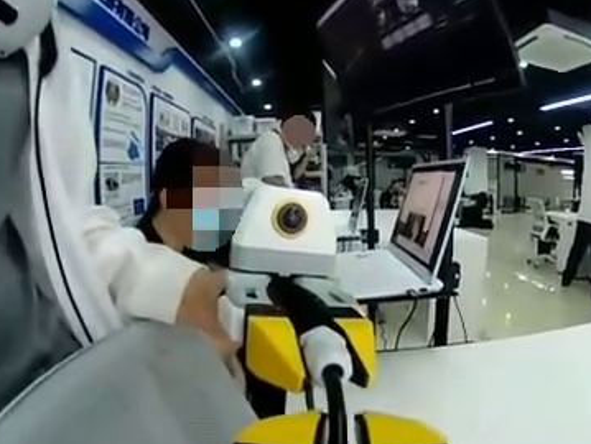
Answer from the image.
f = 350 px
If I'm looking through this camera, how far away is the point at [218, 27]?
About 3.21 meters
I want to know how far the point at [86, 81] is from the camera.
About 1.72 meters
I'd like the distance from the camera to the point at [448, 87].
About 0.57 meters
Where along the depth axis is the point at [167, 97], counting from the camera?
About 2.91 meters
